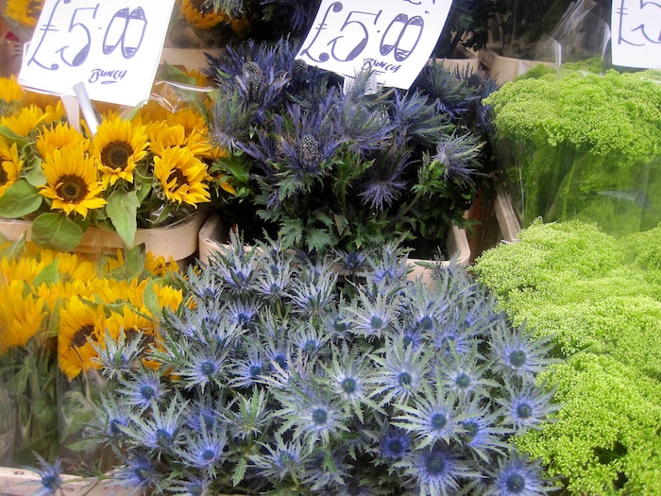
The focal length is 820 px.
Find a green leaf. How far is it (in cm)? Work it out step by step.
Location: (124, 213)
Opposite edges: (120, 189), (129, 246)
Span in pixels = √((129 − 120)² + (246 − 189)²) = 58 px
Physical span ≈ 8.1 cm
Depth = focal length × physical span / span in pixels = 820 × 8.1 / 58 = 114.5 cm
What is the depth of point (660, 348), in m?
0.914
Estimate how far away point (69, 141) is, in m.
1.190
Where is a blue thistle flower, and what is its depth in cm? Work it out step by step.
Location: (310, 418)
Opposite edges: (274, 394), (347, 431)
Span in pixels = √((347 − 274)² + (431 − 394)²) = 82 px
Physical span ≈ 8.5 cm
Depth = focal length × physical span / span in pixels = 820 × 8.5 / 82 = 85.0 cm
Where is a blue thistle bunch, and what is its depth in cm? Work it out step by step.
Location: (325, 382)
Opposite edges: (110, 385), (548, 393)
Span in pixels = √((548 − 110)² + (393 − 385)²) = 438 px
Physical span ≈ 48.5 cm
Depth = focal length × physical span / span in pixels = 820 × 48.5 / 438 = 90.8 cm
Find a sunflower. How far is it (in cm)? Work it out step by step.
Location: (79, 336)
Opposite edges: (71, 380), (84, 302)
Span in pixels = √((84 − 71)² + (380 − 302)²) = 79 px
Physical span ≈ 9.8 cm
Depth = focal length × physical span / span in pixels = 820 × 9.8 / 79 = 101.7 cm
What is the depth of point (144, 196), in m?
1.186
